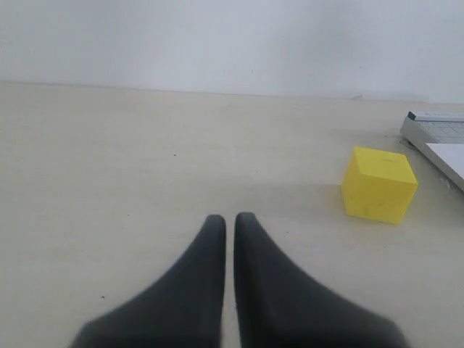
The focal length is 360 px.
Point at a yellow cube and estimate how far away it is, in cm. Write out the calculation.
Location: (378, 184)
Edges: (343, 178), (414, 192)
Size in the image = sqrt((414 - 343)^2 + (192 - 178)^2) = 72 px
Actual size: about 8.5 cm
Distance from the camera = focal length * actual size / size in the image = 360 * 8.5 / 72 = 42.5 cm
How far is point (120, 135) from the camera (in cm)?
51.0
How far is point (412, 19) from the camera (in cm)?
65.3
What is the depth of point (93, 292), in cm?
29.6
